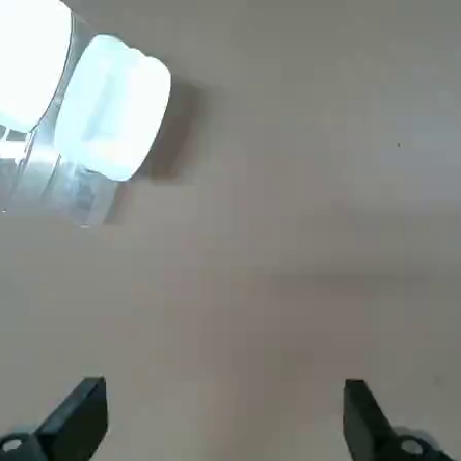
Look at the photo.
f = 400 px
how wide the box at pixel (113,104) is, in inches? 4.5
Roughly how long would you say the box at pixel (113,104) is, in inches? 6.3
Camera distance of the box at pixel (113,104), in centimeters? 47.9
